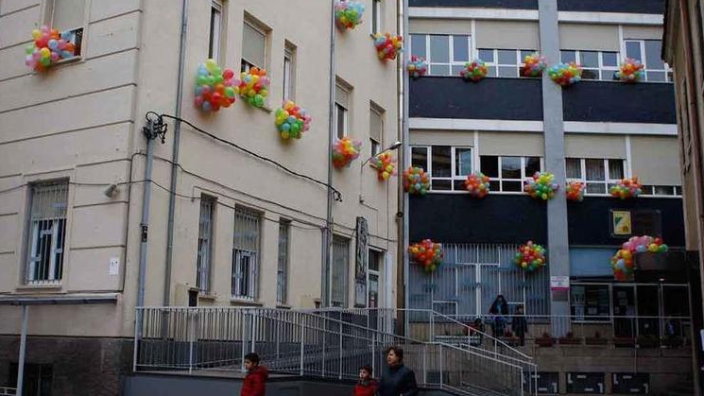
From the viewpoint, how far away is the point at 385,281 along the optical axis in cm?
2259

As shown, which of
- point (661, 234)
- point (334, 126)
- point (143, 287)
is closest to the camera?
point (143, 287)

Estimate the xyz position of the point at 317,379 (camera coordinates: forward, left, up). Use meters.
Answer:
(13.63, 0.58, -3.12)

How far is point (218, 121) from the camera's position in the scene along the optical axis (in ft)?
50.1

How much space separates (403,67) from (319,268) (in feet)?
34.0

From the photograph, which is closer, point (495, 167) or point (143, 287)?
point (143, 287)

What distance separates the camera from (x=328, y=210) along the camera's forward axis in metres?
19.2

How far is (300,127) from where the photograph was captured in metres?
17.1

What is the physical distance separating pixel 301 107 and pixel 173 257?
19.4 ft

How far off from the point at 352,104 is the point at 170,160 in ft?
27.2

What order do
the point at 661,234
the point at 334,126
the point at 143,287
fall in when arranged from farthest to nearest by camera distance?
the point at 661,234 > the point at 334,126 > the point at 143,287

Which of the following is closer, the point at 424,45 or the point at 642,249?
the point at 642,249

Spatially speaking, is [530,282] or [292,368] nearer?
[292,368]

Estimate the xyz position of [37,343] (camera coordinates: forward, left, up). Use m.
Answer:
(13.47, 5.40, -2.50)

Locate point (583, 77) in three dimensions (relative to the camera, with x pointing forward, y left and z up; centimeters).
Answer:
(2821, -810, 424)

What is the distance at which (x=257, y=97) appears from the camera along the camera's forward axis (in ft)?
51.9

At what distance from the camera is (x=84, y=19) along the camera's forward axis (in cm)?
1436

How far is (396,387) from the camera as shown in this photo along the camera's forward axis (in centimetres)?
1090

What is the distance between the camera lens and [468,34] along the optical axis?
93.9 feet

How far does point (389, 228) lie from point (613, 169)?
9.39 meters

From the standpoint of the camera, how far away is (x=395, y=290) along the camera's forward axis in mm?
23086

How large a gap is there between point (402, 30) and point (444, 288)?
8.55 metres

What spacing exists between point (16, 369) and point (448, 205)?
1632 centimetres
